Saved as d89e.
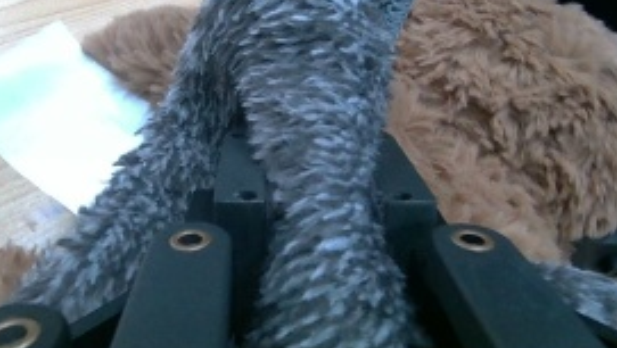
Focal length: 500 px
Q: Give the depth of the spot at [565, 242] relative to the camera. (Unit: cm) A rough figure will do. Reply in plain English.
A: Roughly 17 cm.
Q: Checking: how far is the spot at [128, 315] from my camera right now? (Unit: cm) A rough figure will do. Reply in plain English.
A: Roughly 6 cm.
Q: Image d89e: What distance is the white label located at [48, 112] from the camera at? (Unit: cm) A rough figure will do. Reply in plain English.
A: Its depth is about 21 cm.
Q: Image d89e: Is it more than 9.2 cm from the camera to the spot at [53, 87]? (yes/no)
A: Yes.
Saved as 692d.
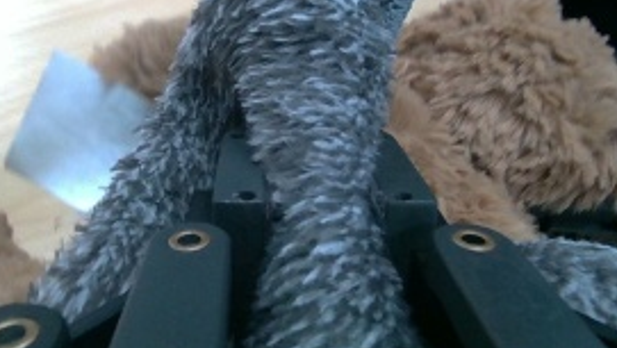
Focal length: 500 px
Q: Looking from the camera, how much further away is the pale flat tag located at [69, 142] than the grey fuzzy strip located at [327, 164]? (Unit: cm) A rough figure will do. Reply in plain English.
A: 14 cm more distance.
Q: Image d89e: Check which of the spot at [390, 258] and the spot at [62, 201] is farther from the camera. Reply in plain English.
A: The spot at [62, 201], by depth.
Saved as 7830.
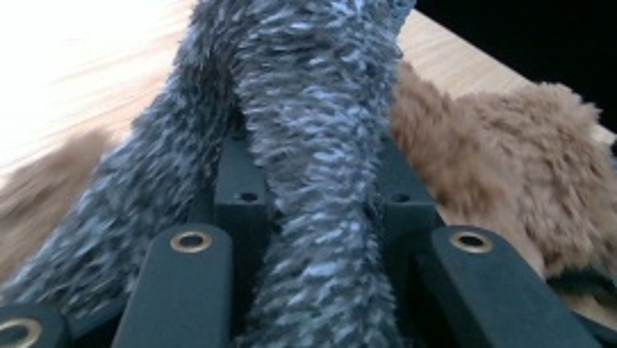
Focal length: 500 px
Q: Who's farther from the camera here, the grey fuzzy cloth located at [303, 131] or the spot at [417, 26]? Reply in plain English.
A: I'd go with the spot at [417, 26].
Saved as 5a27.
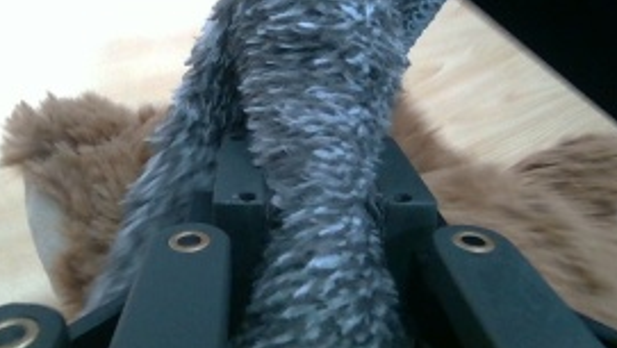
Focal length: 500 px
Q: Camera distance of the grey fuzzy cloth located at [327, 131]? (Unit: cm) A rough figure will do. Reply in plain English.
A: I'd estimate 9 cm.
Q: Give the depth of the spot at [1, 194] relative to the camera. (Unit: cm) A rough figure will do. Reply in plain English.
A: Estimated at 20 cm.
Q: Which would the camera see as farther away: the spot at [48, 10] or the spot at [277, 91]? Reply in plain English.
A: I think the spot at [48, 10].
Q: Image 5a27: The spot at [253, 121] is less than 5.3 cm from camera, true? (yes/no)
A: No.
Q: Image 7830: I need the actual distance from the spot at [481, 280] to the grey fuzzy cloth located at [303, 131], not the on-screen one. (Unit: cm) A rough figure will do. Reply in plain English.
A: Approximately 4 cm.
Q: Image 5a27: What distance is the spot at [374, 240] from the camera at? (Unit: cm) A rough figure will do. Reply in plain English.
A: Estimated at 8 cm.
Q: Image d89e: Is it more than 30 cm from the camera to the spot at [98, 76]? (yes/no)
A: No.
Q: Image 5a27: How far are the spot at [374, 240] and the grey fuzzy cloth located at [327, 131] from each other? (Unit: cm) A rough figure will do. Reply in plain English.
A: About 2 cm apart.
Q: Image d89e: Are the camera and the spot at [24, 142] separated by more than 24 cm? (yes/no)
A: No.
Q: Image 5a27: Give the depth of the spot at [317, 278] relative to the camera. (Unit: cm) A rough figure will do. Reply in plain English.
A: Maybe 8 cm.
